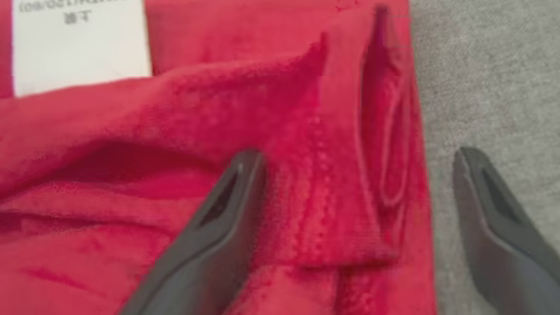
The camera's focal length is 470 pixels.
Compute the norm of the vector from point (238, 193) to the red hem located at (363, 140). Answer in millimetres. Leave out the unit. 27
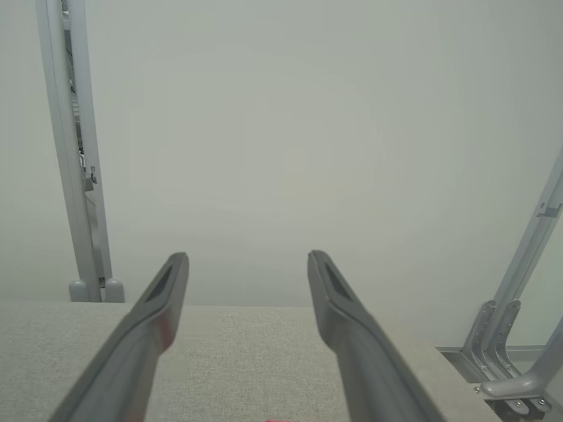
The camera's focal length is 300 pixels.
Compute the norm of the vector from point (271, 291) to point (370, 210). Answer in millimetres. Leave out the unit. 297
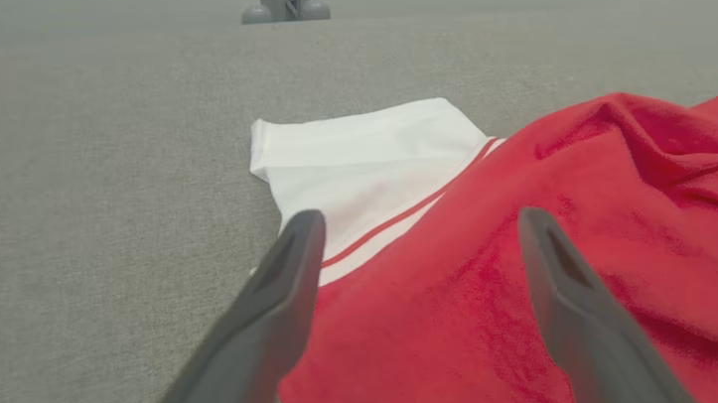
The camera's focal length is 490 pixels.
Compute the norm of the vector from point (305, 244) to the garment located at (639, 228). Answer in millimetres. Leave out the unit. 159
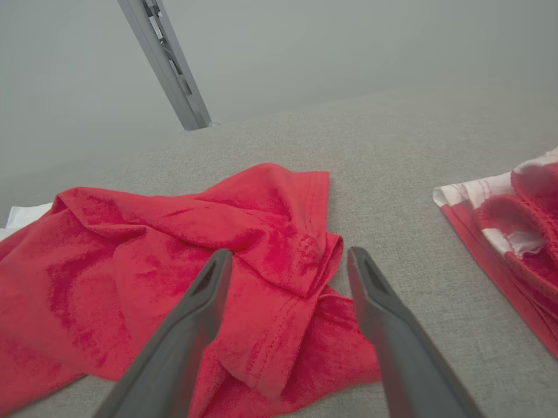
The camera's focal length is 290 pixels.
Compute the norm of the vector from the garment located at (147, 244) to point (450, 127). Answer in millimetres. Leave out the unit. 310
